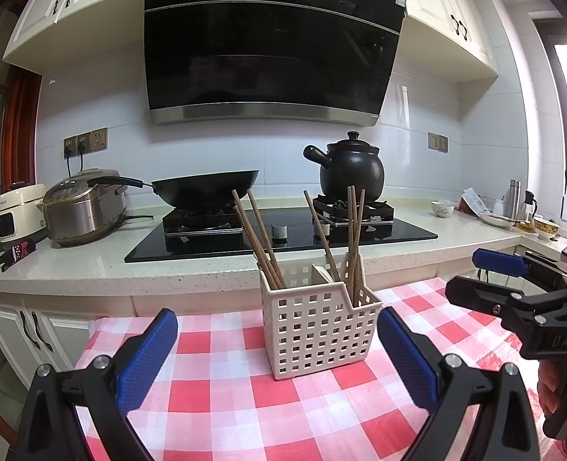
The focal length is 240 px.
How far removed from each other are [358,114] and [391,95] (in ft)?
1.077

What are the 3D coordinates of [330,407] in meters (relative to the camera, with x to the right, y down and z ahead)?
(0.059, 0.213, 0.234)

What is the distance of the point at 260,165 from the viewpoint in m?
0.958

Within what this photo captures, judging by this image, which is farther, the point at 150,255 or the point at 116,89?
the point at 116,89

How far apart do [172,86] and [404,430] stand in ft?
3.324

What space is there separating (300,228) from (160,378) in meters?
0.500

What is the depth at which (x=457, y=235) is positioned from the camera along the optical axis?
2.063 feet

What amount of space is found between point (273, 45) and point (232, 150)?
445 mm

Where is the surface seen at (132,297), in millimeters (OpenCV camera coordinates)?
(-295, 127, 396)

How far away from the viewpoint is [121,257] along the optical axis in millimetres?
451

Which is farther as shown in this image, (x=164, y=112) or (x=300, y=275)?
(x=164, y=112)

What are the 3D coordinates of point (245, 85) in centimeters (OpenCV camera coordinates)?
(-12.8, -50.3, 72.9)

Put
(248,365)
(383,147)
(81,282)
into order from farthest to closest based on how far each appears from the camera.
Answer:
1. (383,147)
2. (81,282)
3. (248,365)

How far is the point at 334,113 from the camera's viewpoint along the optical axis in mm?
872

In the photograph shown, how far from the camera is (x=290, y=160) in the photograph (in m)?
0.979

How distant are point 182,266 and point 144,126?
2.389 ft

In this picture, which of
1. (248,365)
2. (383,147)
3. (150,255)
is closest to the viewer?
(248,365)

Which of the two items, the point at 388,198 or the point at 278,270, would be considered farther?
the point at 388,198

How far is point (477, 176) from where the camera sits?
1071mm

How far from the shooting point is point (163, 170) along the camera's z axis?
2.856 feet

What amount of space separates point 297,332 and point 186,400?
17.2cm

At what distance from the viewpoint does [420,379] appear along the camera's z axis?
6.0 cm

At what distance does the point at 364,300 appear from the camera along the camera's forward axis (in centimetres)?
31.7
